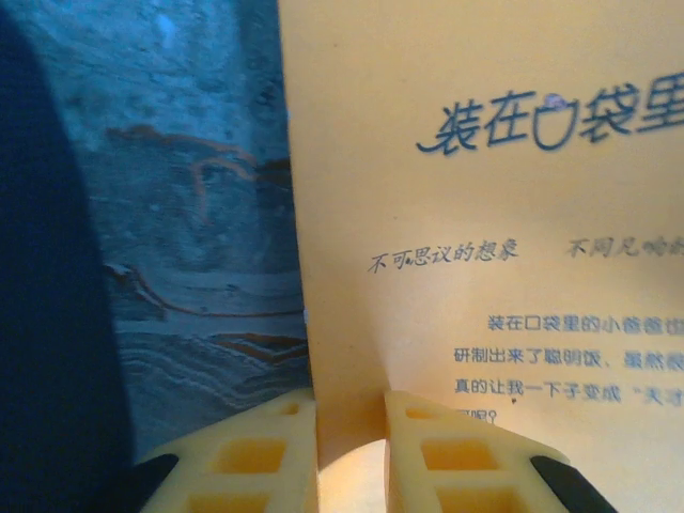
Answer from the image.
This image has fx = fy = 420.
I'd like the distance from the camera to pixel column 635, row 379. About 76 millimetres.
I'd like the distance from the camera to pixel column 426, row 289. About 78 millimetres.
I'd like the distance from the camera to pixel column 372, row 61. About 67 millimetres.
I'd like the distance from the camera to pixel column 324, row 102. About 70 millimetres.
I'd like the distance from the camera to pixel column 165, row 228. About 78 millimetres.
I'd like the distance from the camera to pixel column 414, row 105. About 69 millimetres.
